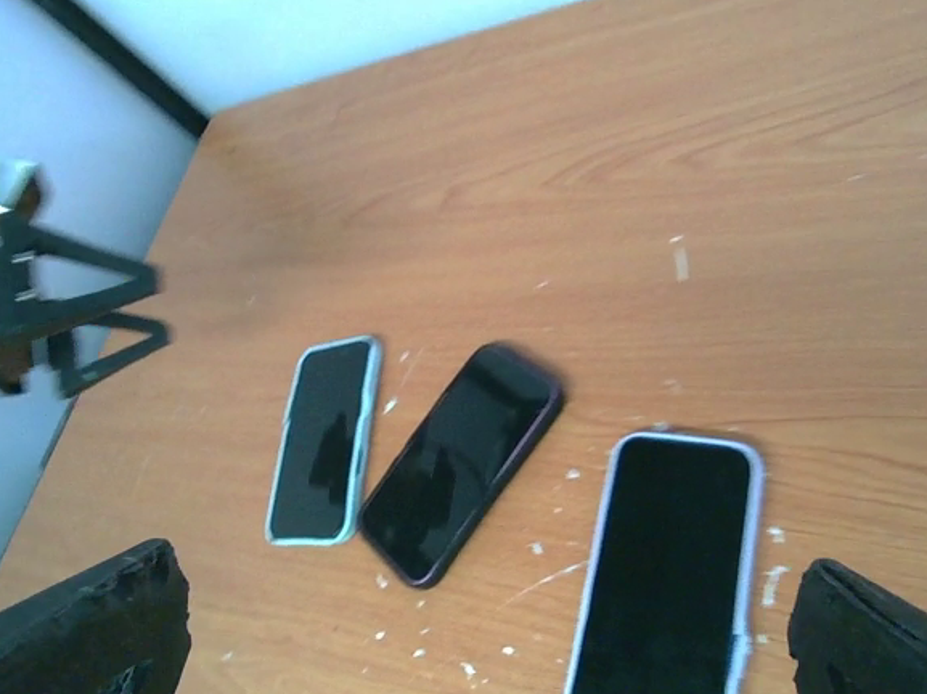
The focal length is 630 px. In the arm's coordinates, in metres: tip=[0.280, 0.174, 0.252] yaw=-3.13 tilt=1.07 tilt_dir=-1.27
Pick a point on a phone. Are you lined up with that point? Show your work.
Phone: at (664, 645)
Where the gripper would land if lowered vertically: (738, 665)
Error right in the image ≈ -0.032 m
Error up in the image ≈ 0.010 m
Image right, in the arm's axes = (cos(yaw), sin(yaw)) = (cos(-3.13), sin(-3.13)) = (-1.000, -0.012)
Image up, in the arm's axes = (-sin(yaw), cos(yaw)) = (0.012, -1.000)
Move = error right × image right + error up × image up = -0.032 × (-1.000, -0.012) + 0.010 × (0.012, -1.000) = (0.032, -0.010) m
New position = tip + move = (0.280, 0.174) + (0.032, -0.010) = (0.312, 0.164) m
Distance to move = √(0.032² + (-0.010)²) = 0.034 m
Lined up (within 0.02 m)? 0.034 ≥ 0.02, so no
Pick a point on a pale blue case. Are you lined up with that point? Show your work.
Pale blue case: at (743, 638)
Where the gripper would land if lowered vertically: (738, 665)
Error right in the image ≈ 0.003 m
Error up in the image ≈ 0.011 m
Image right, in the arm's axes = (cos(yaw), sin(yaw)) = (cos(-3.13), sin(-3.13)) = (-1.000, -0.012)
Image up, in the arm's axes = (-sin(yaw), cos(yaw)) = (0.012, -1.000)
Move = error right × image right + error up × image up = 0.003 × (-1.000, -0.012) + 0.011 × (0.012, -1.000) = (-0.003, -0.011) m
New position = tip + move = (0.280, 0.174) + (-0.003, -0.011) = (0.277, 0.163) m
Distance to move = √((-0.003)² + (-0.011)²) = 0.011 m
Lined up (within 0.02 m)? 0.011 < 0.02, so yes
